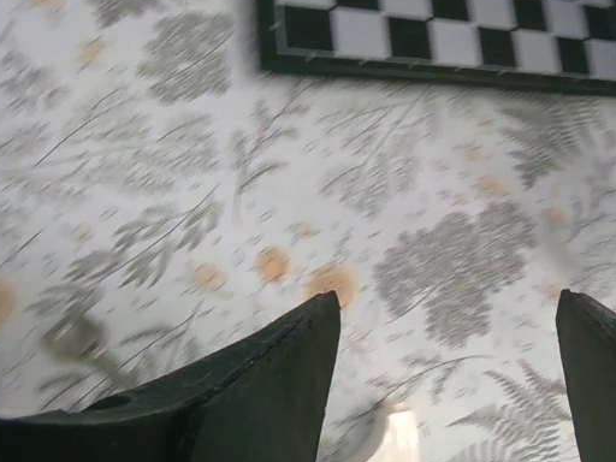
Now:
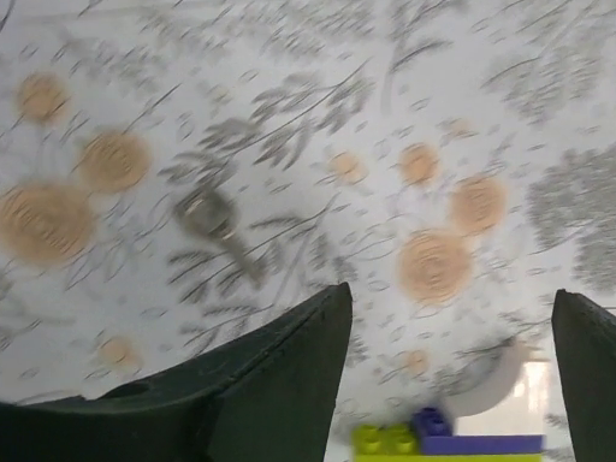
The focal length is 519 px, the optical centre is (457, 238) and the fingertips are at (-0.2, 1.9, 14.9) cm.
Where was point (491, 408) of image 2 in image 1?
out of view
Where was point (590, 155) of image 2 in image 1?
[421, 234]
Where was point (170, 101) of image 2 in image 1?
[33, 245]
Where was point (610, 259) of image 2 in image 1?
[456, 316]
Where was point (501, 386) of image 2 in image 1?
[375, 443]
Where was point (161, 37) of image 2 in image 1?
[23, 193]
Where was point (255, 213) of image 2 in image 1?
[124, 330]
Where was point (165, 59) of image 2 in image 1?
[27, 210]
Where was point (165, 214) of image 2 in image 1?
[33, 346]
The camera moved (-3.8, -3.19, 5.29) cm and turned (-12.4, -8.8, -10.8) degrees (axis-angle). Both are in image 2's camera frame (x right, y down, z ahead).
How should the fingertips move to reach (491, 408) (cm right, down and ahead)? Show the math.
In image 1: out of view, so can't triangulate
Depth ≈ 25.5 cm
Right of the camera = (x - centre x) · depth / focal length = (491 - 457) · 25.5 / 519 = 1.7 cm
Down from the camera = (y - centre y) · depth / focal length = (408 - 238) · 25.5 / 519 = 8.4 cm
From the fingertips = (right, down, depth) - fingertips = (1.7, 8.4, 25.5) - (-0.2, 1.9, 14.9) = (1.9, 6.5, 10.6) cm
Between the fingers? no
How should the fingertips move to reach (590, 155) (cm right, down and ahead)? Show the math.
In image 1: (421, 234)
Lens distortion: small
Corrected for the turn = (421, 234) rotated by (12.4, 8.8, 10.8) degrees = (513, 121)
Disparity in x = 513 - 590 = -77 px
Pixels from centre = 513 - 457 = 56 px
Depth = (focal length · move right - pixels from centre · move ahead) / disparity = (519 · (-3.8) - 56 · 5.29) / (-77) = (-1972.2 - 296.24) / (-77) = -2268.44 / (-77) = 29.5 cm
Right of the camera = (x - centre x) · depth / focal length = (590 - 457) · 29.5 / 519 = 7.6 cm
Down from the camera = (y - centre y) · depth / focal length = (155 - 238) · 29.5 / 519 = -4.7 cm
From the fingertips = (right, down, depth) - fingertips = (7.6, -4.7, 29.5) - (-0.2, 1.9, 14.9) = (7.8, -6.6, 14.6) cm
Between the fingers? no
